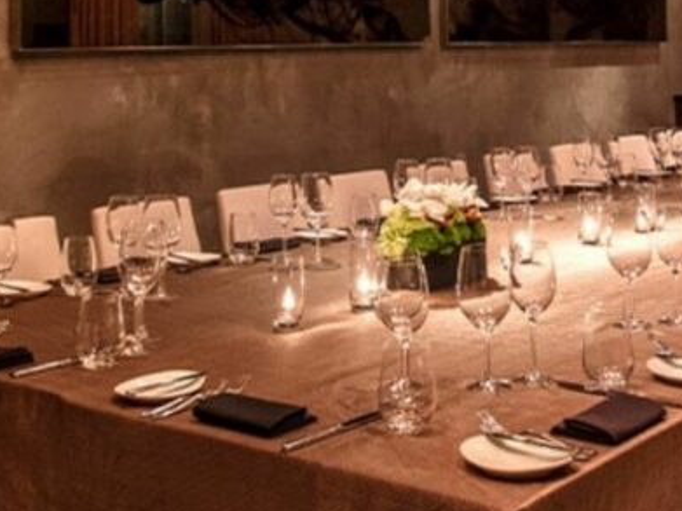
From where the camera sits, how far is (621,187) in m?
4.89

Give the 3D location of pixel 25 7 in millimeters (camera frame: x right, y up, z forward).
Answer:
(-1196, 941, 4657)

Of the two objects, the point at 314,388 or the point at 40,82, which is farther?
the point at 40,82

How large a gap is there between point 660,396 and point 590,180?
10.2 ft

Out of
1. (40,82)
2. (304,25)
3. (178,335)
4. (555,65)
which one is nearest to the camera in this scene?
(178,335)

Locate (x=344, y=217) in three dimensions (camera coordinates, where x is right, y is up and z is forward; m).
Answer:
(0.01, 0.15, 4.62)

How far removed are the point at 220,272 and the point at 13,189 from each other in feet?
5.55

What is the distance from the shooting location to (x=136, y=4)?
5.03 metres

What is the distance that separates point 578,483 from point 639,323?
0.90m

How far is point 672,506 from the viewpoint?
1921 mm

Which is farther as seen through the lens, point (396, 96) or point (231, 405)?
point (396, 96)

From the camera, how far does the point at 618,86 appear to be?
7.96m

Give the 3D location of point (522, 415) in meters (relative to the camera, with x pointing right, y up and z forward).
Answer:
(0.29, -0.25, 1.93)

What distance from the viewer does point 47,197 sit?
4826 mm

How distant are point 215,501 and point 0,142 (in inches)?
122

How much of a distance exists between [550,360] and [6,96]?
119 inches

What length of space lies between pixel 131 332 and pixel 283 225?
115 centimetres

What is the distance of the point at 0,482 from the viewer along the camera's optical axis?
2.31 m

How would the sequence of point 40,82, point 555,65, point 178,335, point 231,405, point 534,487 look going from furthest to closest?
point 555,65 → point 40,82 → point 178,335 → point 231,405 → point 534,487

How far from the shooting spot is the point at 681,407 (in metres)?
1.95

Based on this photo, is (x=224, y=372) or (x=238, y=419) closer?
(x=238, y=419)

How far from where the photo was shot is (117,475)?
2.05 m

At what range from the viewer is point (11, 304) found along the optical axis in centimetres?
300
